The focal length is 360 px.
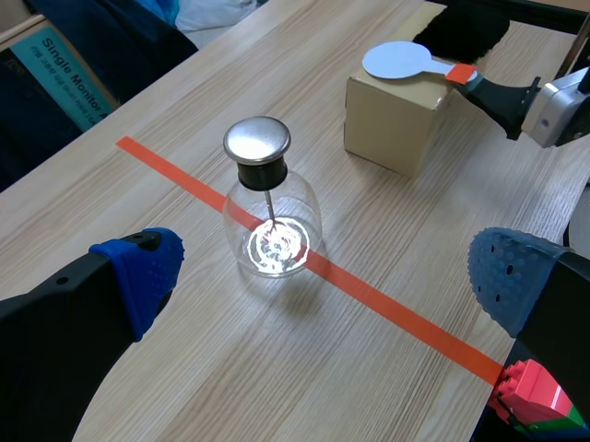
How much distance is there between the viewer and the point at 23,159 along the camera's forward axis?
51.5cm

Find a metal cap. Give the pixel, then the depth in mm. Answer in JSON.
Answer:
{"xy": [258, 140], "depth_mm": 262}

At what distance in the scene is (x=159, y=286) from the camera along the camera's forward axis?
0.327ft

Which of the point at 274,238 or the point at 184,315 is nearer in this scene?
the point at 274,238

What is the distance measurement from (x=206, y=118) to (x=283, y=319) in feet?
1.048

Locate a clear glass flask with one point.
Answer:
[271, 231]

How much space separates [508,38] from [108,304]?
673mm

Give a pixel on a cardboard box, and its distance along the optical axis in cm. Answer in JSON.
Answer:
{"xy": [392, 120], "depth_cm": 37.7}

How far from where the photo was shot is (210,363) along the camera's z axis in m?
0.332

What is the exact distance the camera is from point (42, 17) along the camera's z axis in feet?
1.643

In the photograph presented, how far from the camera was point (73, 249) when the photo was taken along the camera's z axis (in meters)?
0.415

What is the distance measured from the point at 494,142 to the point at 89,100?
599mm

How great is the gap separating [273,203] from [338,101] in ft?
0.885

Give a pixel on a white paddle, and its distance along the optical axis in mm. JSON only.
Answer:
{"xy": [395, 59], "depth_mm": 376}

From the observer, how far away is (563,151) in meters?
0.426

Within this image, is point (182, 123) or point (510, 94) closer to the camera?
point (510, 94)

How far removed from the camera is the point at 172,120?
1.705 ft

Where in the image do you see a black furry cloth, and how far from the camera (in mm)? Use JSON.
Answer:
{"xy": [469, 27], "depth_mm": 386}

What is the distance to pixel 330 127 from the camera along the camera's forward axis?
1.582ft

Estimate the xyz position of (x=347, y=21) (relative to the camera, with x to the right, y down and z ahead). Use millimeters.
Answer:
(84, -357, 617)

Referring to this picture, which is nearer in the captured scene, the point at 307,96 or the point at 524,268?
the point at 524,268

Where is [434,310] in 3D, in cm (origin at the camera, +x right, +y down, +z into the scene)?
(12.8, 7.7, 33.9)
